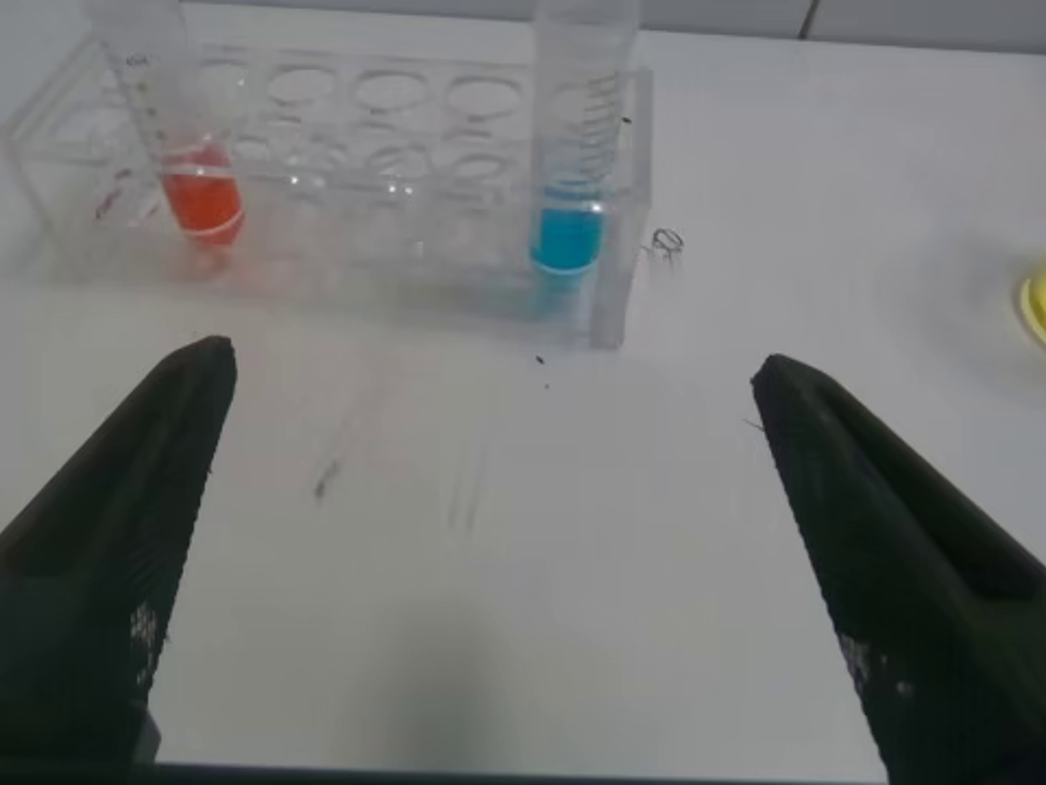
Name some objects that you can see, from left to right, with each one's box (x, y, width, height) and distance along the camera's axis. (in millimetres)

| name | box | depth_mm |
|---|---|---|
| tube with red liquid | [83, 0, 161, 249] | 229 |
| tube with blue liquid | [530, 0, 111, 275] | 203 |

